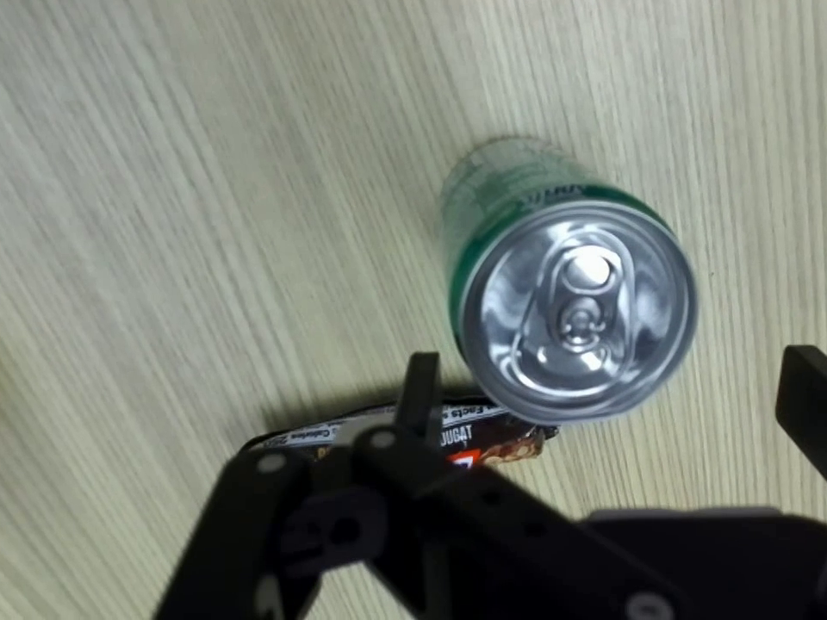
Query: Treated as a south-up map, would the lid lie to the south of the dark wrapper?
(A) no
(B) yes
Result: (B)
Query: Would the lid need a longer hook than the dark wrapper to pull it in to the camera?
(A) yes
(B) no
Result: (B)
Query: Would the dark wrapper have a bigger row number than the lid in an image array where row 0 is the top?
(A) no
(B) yes
Result: (B)
Query: If a depth image from this camera shows near things brighter, would the dark wrapper appear darker than the lid?
(A) no
(B) yes
Result: (B)
